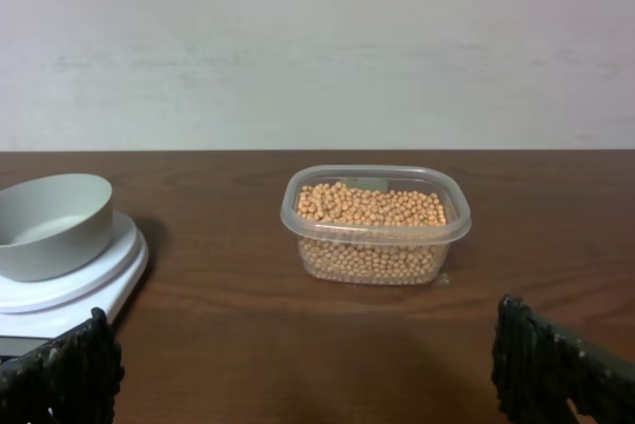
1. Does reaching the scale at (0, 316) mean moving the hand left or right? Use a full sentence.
With the gripper as reference, the scale at (0, 316) sits to the left.
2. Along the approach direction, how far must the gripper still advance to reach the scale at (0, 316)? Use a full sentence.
The remaining forward travel before the fingers are even with the scale at (0, 316) is 6.6 inches.
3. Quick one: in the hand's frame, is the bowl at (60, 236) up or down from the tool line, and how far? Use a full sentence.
For the arm to point straight at the bowl at (60, 236), its up/down shift in the end effector's frame is 2.7 inches down.
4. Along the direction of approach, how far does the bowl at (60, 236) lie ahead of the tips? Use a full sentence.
The gripper's remaining advance to be level with the bowl at (60, 236) is 7.2 inches.
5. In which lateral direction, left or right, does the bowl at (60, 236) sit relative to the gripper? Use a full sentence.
Aligning the TCP with the bowl at (60, 236) requires a shift to the left.
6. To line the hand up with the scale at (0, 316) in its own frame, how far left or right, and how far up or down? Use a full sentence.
In gripper coordinates, pointing the fingers straight at the scale at (0, 316) calls for a shift of 9.4 inches left and 5.2 inches down.
